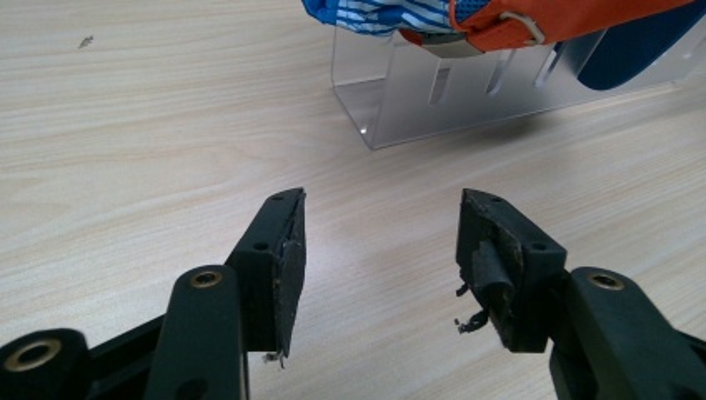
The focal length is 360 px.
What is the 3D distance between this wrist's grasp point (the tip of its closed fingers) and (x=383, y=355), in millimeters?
63

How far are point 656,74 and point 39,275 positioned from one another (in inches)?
16.18

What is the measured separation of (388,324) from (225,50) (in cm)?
22.1

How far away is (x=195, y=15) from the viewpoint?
11.17 inches

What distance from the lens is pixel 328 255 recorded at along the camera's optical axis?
0.555ft

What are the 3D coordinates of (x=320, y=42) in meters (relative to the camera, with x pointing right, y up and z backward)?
(-0.026, 0.123, -0.281)

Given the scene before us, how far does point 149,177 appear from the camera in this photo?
0.18 m

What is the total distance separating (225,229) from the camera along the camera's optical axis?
0.17 m

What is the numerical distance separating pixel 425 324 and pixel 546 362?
0.05 meters

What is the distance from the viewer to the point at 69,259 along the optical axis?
153 millimetres

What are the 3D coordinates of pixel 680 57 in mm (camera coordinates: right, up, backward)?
(249, 109, -274)

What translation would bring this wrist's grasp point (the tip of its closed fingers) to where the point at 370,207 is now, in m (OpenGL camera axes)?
(-0.001, 0.004, -0.076)

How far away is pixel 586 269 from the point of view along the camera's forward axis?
0.227ft

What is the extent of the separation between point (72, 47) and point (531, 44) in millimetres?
281

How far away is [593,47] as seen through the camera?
0.707ft

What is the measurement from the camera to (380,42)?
23.2cm

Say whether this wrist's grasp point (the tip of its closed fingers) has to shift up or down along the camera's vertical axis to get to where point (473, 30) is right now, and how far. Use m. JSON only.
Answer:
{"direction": "up", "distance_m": 0.069}

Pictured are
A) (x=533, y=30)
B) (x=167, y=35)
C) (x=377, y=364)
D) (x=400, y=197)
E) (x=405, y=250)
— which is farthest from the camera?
(x=167, y=35)

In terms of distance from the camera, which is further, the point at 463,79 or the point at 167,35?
the point at 167,35

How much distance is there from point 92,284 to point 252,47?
7.57 inches

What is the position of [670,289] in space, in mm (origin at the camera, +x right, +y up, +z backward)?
(159, -45, -180)

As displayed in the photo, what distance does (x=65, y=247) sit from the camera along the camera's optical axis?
156mm

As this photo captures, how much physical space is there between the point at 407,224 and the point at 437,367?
0.07m

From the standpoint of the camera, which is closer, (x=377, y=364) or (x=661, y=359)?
(x=661, y=359)

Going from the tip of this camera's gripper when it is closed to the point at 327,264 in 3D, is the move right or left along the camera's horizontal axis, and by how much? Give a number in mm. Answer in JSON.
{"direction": "left", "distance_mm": 22}

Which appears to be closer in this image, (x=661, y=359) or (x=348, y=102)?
(x=661, y=359)

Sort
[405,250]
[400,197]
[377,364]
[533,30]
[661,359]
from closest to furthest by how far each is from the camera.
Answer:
1. [661,359]
2. [533,30]
3. [377,364]
4. [405,250]
5. [400,197]
